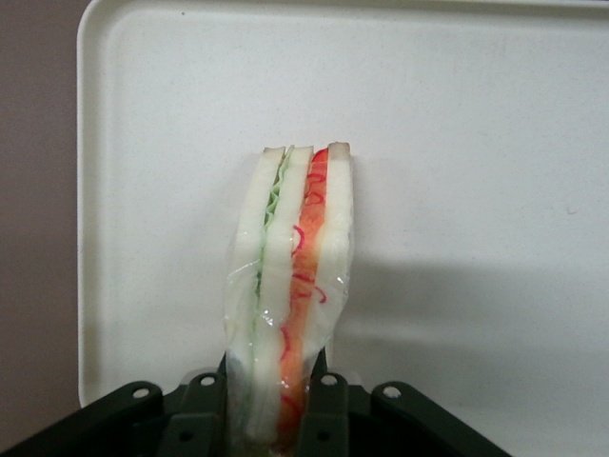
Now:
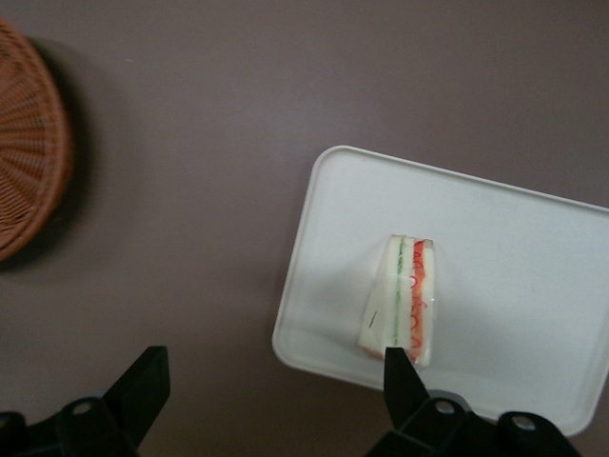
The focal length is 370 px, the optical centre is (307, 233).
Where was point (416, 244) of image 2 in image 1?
[314, 158]
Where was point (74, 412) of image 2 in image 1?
on the gripper
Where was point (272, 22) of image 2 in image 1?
out of view
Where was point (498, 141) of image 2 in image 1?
out of view
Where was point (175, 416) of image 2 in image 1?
out of view
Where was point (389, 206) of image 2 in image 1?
[251, 93]
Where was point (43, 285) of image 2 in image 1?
out of view
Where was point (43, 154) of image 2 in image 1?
out of view
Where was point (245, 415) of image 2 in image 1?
out of view
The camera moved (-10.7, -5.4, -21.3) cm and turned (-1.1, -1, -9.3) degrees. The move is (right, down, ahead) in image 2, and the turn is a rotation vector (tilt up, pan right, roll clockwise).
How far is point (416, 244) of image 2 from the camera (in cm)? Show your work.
Match in image 1: (314, 158)
Lens distortion: small
Corrected for the turn = (314, 158) rotated by (1.1, 1, 9.3) degrees = (333, 153)
Shift in y = 153 − 244 = -91 px
Pixels from centre = 153 − 233 = -80 px
Depth = (focal length × move down − pixels from centre × move ahead) / shift = (370 × (-5.4) − (-80) × (-21.3)) / (-91) = (-1998 − 1704) / (-91) = -3702 / (-91) = 40.7 cm
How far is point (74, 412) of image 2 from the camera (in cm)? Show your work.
Match in image 1: it moves with the camera, so can't triangulate
Estimated depth ≈ 10.1 cm
